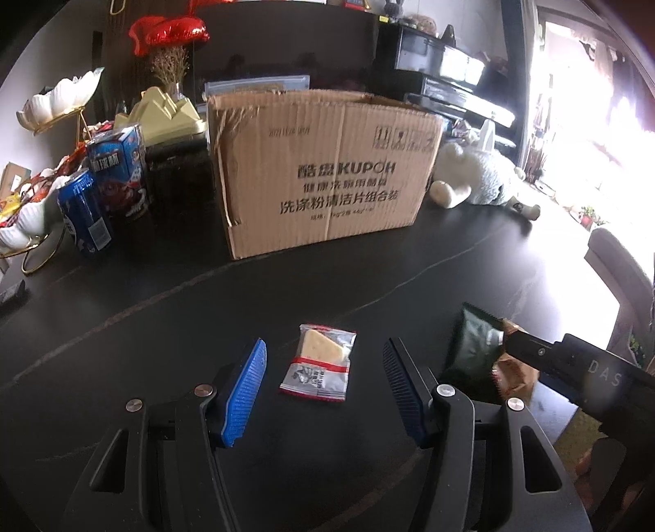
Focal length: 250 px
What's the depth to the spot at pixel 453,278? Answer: approximately 25.5 centimetres
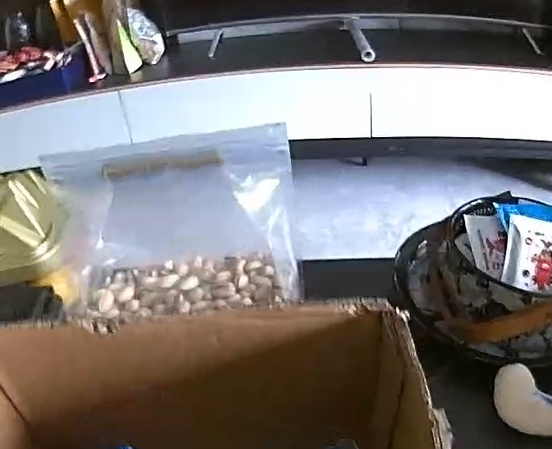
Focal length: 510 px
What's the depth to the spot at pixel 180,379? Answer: approximately 26.0 centimetres
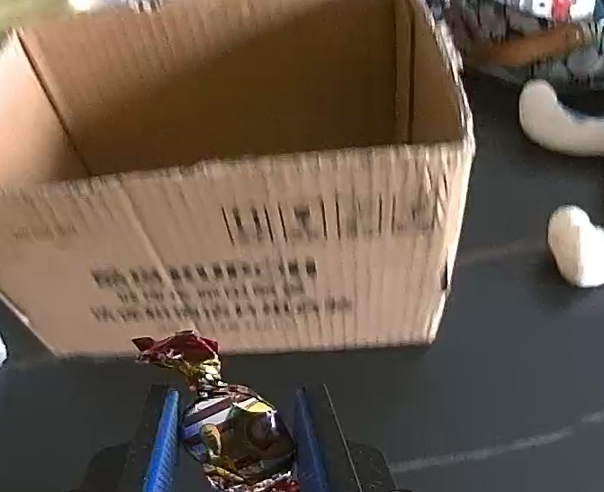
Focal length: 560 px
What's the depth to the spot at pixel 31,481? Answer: approximately 27.3 centimetres
